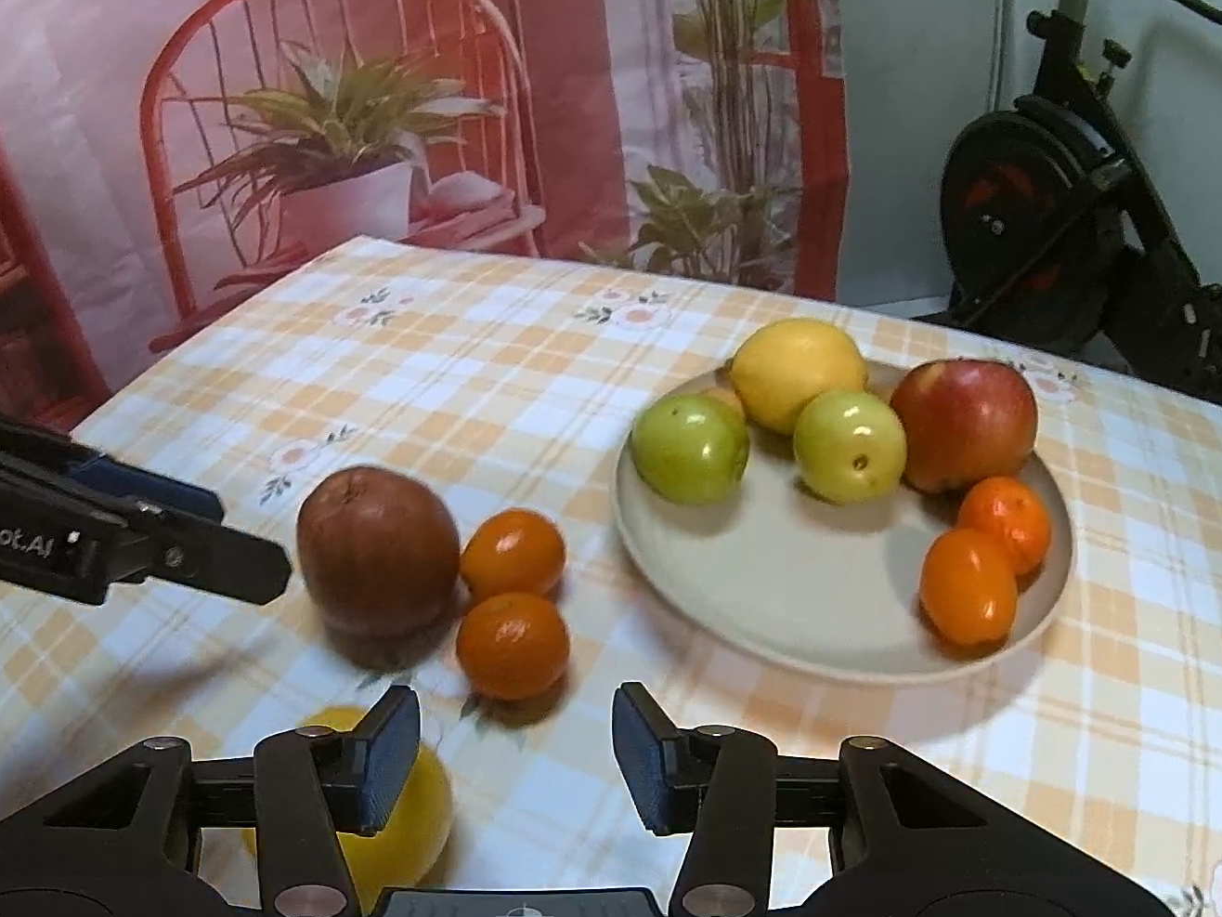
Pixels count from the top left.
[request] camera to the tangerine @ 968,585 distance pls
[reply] In camera coordinates, the tangerine @ 968,585 has a depth of 19.8 centimeters.
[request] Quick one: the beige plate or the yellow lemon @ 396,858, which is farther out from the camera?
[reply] Of the yellow lemon @ 396,858 and the beige plate, the one with the larger depth is the beige plate.
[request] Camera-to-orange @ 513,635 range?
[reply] From where the picture was taken, the orange @ 513,635 is about 21.9 centimeters away.
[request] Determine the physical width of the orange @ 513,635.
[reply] The real width of the orange @ 513,635 is roughly 3.7 centimeters.
